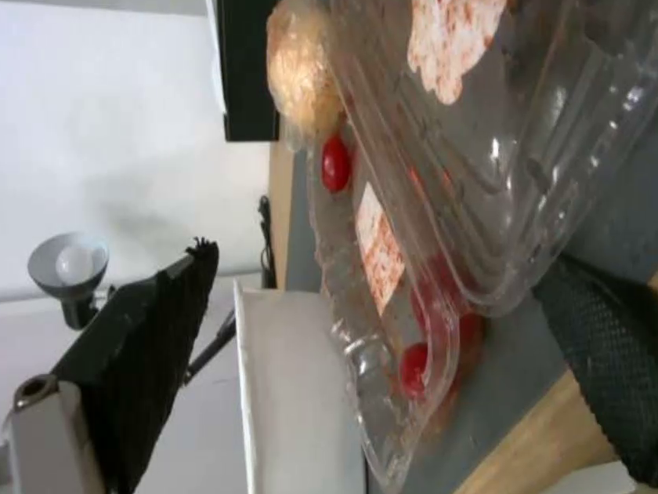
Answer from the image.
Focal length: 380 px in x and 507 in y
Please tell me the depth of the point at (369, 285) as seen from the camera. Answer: About 24.9 centimeters
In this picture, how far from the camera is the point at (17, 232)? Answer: About 84.9 centimeters
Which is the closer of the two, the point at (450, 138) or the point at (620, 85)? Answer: The point at (620, 85)
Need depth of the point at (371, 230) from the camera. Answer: About 25.2 centimeters
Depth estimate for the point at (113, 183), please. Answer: About 84.2 centimeters
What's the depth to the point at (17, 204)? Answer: About 81.4 centimeters
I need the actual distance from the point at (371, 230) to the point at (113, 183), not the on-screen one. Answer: About 77.4 centimeters
